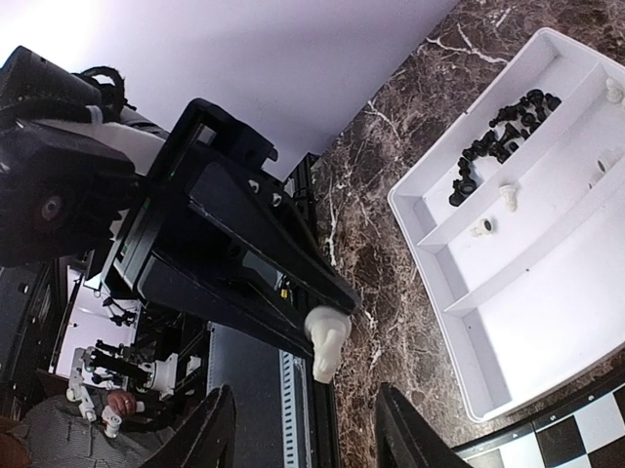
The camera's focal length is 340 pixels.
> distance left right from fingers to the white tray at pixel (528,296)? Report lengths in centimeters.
18.6 cm right.
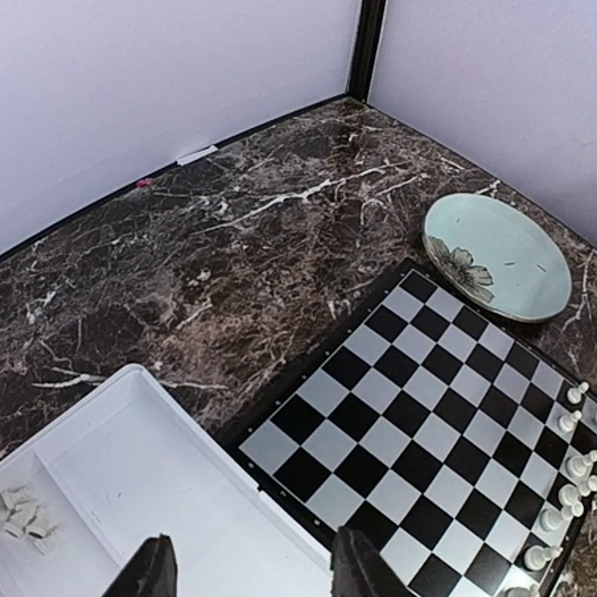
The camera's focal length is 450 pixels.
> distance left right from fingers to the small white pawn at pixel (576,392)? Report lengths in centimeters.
30.8 cm right.
